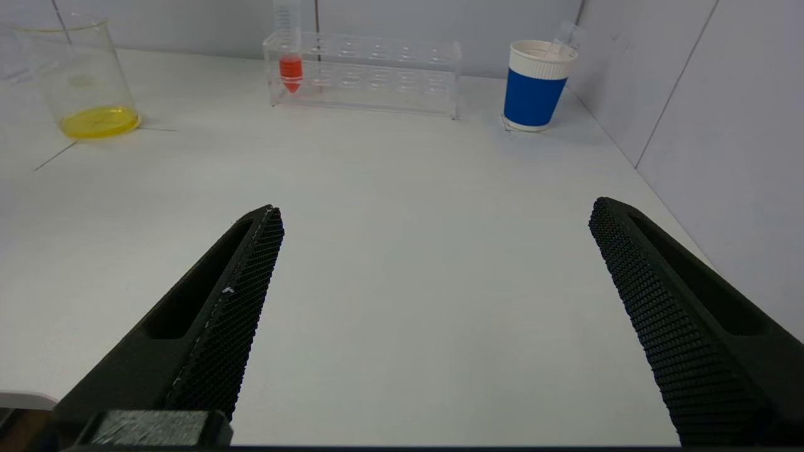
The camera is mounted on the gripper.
(1) Estimate the real-world distance between the blue paper cup at <537, 73> and the test tube at <291, 35>.
[A] 16.6 cm [B] 31.5 cm [C] 8.7 cm [D] 60.0 cm
Solution: [B]
(2) the blue paper cup at <537, 73>, width
[A] 6.3 cm [B] 12.2 cm
Solution: [A]
(3) Give me the range from the camera to the blue paper cup at <537, 73>.
[A] 45.6 cm [B] 71.3 cm [C] 29.2 cm
Solution: [A]
(4) What's the physical length of the blue paper cup at <537, 73>?
[A] 6.7 cm [B] 11.0 cm [C] 4.0 cm
Solution: [B]
